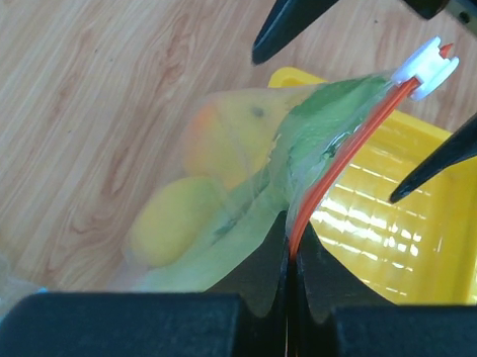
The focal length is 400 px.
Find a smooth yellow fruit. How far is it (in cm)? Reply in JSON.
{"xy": [165, 229], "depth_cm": 35.8}
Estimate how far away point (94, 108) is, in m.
0.381
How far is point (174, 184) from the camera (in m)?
0.378
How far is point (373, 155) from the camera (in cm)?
43.2
